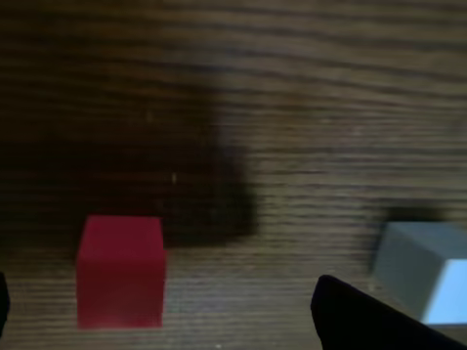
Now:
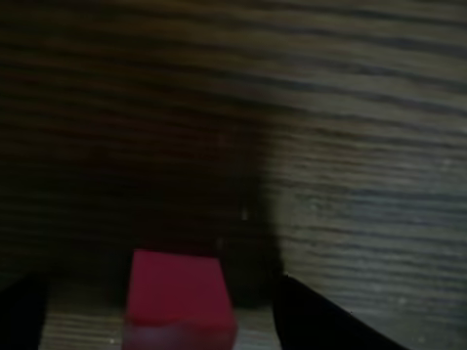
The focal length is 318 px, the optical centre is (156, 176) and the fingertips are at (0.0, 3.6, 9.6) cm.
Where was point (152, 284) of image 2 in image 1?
[101, 236]
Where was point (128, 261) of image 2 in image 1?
[82, 224]
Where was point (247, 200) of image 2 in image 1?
[180, 166]
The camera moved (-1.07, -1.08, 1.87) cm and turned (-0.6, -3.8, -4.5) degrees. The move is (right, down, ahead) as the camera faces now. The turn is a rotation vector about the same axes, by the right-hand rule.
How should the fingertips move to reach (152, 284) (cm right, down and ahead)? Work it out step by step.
In image 1: (101, 236)
Lens distortion: small
With the camera's turn undone = (101, 236) rotated by (0.6, 3.8, 4.5) degrees = (118, 228)
Shift in y = 228 - 284 = -56 px
Pixels from centre = 228 - 176 = 52 px
Depth = (focal length × move down - pixels from centre × move ahead) / shift = (318 × (-1.08) - 52 × 1.87) / (-56) = (-343.44 - 97.24) / (-56) = -440.68 / (-56) = 7.9 cm
Right of the camera = (x - centre x) × depth / focal length = (152 - 156) × 7.9 / 318 = -0.1 cm
Down from the camera = (y - centre y) × depth / focal length = (284 - 176) × 7.9 / 318 = 2.7 cm
From the fingertips = (right, down, depth) - fingertips = (-0.1, 2.7, 7.9) - (0.0, 3.6, 9.6) = (-0.1, -0.9, -1.7) cm
Would closing now pinch that exact spot? maybe
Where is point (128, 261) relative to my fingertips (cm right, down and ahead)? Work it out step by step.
In image 1: (82, 224)
Lens distortion: small
With the camera's turn undone = (82, 224) rotated by (0.6, 3.8, 4.5) degrees = (101, 215)
Shift in y = 215 - 261 = -46 px
Pixels from centre = 215 - 176 = 39 px
Depth = (focal length × move down - pixels from centre × move ahead) / shift = (318 × (-1.08) - 39 × 1.87) / (-46) = (-343.44 - 72.93) / (-46) = -416.37 / (-46) = 9.1 cm
Right of the camera = (x - centre x) × depth / focal length = (128 - 156) × 9.1 / 318 = -0.8 cm
Down from the camera = (y - centre y) × depth / focal length = (261 - 176) × 9.1 / 318 = 2.4 cm
From the fingertips = (right, down, depth) - fingertips = (-0.8, 2.4, 9.1) - (0.0, 3.6, 9.6) = (-0.8, -1.2, -0.5) cm
Would closing now pinch that exact spot? maybe
